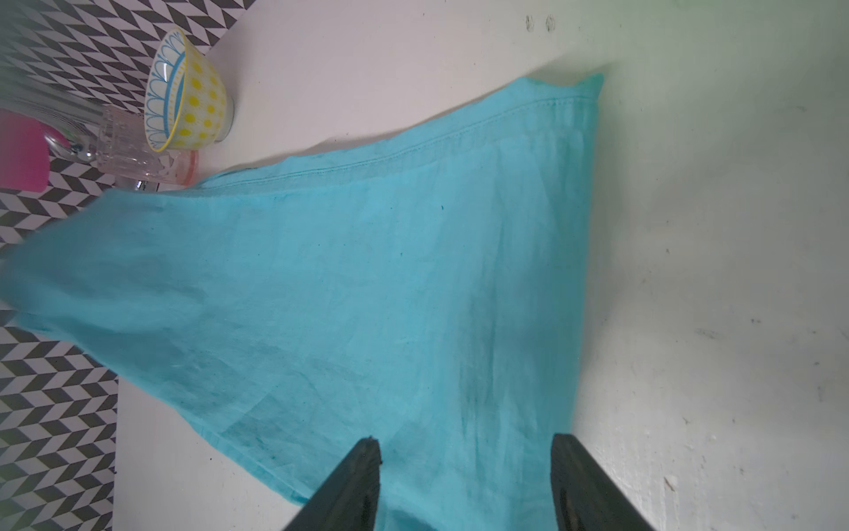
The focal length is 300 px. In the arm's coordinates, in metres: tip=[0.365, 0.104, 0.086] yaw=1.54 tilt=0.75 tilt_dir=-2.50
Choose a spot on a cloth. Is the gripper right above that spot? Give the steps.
Cloth: pixel (328, 299)
Spot straight below the gripper: (517, 392)
Offset right in the image ≈ -0.137 m
Offset up in the image ≈ 0.045 m
Image right, in the arm's axes = (cos(yaw), sin(yaw)) = (cos(1.54), sin(1.54)) = (0.031, 1.000)
Image up, in the arm's axes = (-sin(yaw), cos(yaw)) = (-1.000, 0.031)
Move = offset right × image right + offset up × image up = -0.137 × (0.031, 1.000) + 0.045 × (-1.000, 0.031) = (-0.049, -0.136) m
Target = tip + move = (0.365, 0.104) + (-0.049, -0.136) = (0.316, -0.032) m
Distance to move = √((-0.049)² + (-0.136)²) = 0.145 m
Lined up (within 0.02 m)? 0.145 ≥ 0.02, so no
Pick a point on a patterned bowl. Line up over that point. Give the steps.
Patterned bowl: pixel (187, 100)
Spot straight below the gripper: (517, 392)
Offset right in the image ≈ -0.315 m
Offset up in the image ≈ 0.229 m
Image right, in the arm's axes = (cos(yaw), sin(yaw)) = (cos(1.54), sin(1.54)) = (0.031, 1.000)
Image up, in the arm's axes = (-sin(yaw), cos(yaw)) = (-1.000, 0.031)
Move = offset right × image right + offset up × image up = -0.315 × (0.031, 1.000) + 0.229 × (-1.000, 0.031) = (-0.239, -0.308) m
Target = tip + move = (0.365, 0.104) + (-0.239, -0.308) = (0.126, -0.204) m
Distance to move = √((-0.239)² + (-0.308)²) = 0.390 m
Already lined up (within 0.02 m)? 0.390 ≥ 0.02, so no
